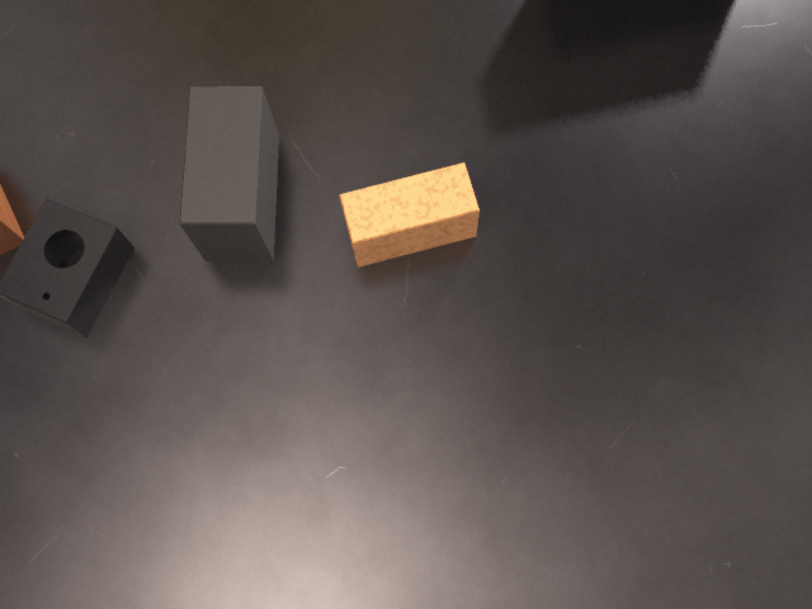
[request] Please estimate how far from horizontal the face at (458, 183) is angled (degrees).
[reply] 0°
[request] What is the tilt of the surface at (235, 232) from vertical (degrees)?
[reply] 0°
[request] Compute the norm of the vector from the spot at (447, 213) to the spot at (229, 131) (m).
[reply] 0.128 m
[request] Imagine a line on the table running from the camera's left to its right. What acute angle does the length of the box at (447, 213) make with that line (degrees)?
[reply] 15°
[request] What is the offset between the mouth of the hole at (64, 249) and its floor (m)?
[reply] 0.032 m
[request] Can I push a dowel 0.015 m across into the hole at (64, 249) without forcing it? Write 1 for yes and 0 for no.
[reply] 1
